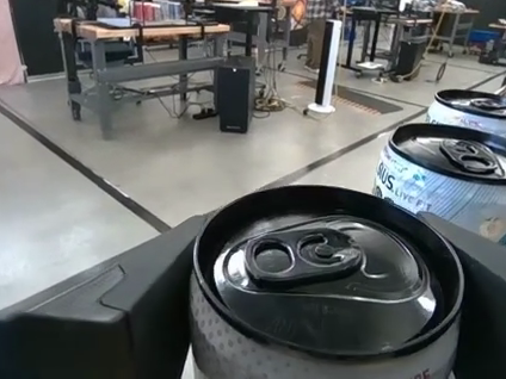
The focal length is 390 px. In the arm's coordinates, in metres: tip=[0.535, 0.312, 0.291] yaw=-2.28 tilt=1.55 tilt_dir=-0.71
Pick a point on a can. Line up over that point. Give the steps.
Can: pixel (456, 174)
Where the gripper would land: (308, 234)
Error right in the picture ≈ 0.050 m
Error up in the picture ≈ 0.020 m
Picture right, in the arm's axes = (cos(yaw), sin(yaw)) = (cos(-2.28), sin(-2.28)) = (-0.651, -0.759)
Picture up, in the arm's axes = (-sin(yaw), cos(yaw)) = (0.759, -0.651)
Move = error right × picture right + error up × picture up = 0.050 × (-0.651, -0.759) + 0.020 × (0.759, -0.651) = (-0.017, -0.051) m
Goal = tip + move = (0.535, 0.312) + (-0.017, -0.051) = (0.518, 0.261) m
Length of the move = √((-0.017)² + (-0.051)²) = 0.054 m
Lined up before the move (within 0.02 m)? 0.054 ≥ 0.02, so no
